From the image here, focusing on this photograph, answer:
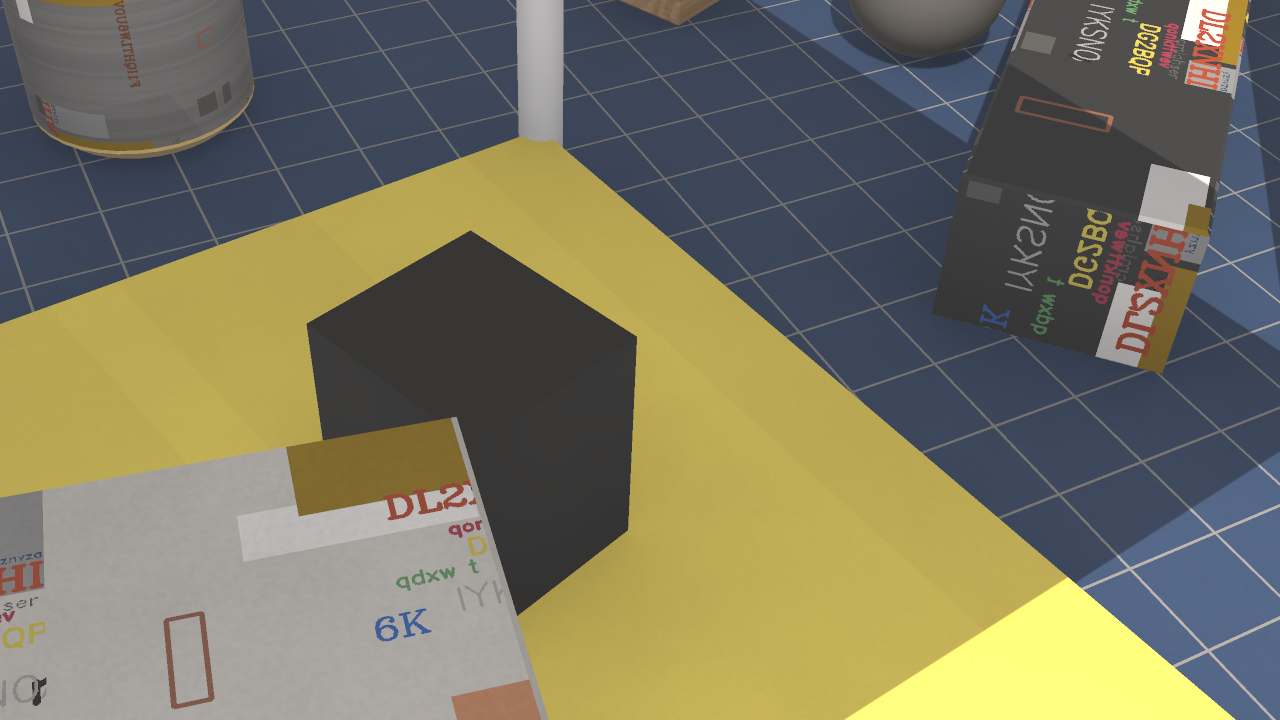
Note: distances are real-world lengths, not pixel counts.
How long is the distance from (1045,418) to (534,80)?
133mm

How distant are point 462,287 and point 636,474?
0.053 meters

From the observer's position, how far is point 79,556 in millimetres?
159

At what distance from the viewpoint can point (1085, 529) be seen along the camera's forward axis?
0.289 metres

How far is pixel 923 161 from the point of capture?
1.241ft

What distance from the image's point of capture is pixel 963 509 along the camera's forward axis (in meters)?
0.275

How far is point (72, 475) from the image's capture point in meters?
0.273

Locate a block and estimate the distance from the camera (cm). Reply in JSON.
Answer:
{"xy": [504, 392], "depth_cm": 22.8}

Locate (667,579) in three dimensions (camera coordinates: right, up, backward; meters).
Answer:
(0.005, -0.037, -0.260)

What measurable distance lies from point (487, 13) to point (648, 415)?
0.176 metres

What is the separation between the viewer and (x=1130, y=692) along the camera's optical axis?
0.246 meters

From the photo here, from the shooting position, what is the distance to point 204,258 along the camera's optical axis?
0.320 meters

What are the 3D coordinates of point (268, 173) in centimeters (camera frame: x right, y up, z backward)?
(-8.7, 4.4, -36.5)

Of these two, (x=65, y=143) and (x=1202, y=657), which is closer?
(x=1202, y=657)

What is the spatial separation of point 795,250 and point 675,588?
115 millimetres

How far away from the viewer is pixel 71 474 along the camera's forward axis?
0.896 ft

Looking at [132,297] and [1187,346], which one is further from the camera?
[1187,346]

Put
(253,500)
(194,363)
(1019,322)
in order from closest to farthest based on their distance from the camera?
1. (253,500)
2. (194,363)
3. (1019,322)
